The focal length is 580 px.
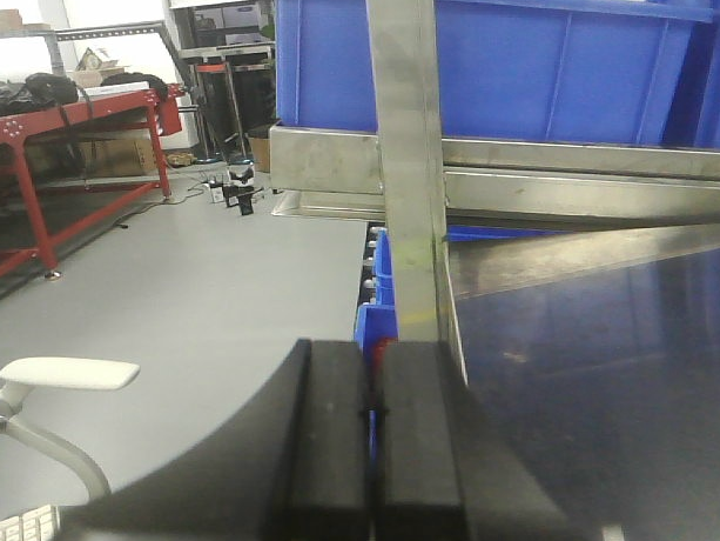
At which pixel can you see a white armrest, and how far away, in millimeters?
[67,372], 966 millimeters

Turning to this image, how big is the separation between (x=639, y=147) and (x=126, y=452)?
4.935 feet

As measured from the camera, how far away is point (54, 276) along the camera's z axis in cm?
294.1

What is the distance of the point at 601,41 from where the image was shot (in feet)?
2.033

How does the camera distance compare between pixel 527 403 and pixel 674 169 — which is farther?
pixel 674 169

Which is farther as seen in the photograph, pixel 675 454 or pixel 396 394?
pixel 675 454

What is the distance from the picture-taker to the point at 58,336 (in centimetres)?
231.8

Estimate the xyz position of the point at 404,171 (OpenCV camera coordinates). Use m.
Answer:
(0.046, -0.102, 0.594)

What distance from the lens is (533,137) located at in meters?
0.662

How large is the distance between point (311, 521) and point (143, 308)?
2.570 m

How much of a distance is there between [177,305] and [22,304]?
772mm

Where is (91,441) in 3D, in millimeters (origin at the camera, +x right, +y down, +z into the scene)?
(-759, 481, 1660)

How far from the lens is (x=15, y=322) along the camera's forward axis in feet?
8.051

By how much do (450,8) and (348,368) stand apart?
1.958 feet

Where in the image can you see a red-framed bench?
(44, 124)

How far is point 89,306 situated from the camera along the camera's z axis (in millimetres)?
2558

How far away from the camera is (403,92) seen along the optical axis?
0.563 m

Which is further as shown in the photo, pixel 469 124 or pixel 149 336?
pixel 149 336

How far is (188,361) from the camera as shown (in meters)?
2.035
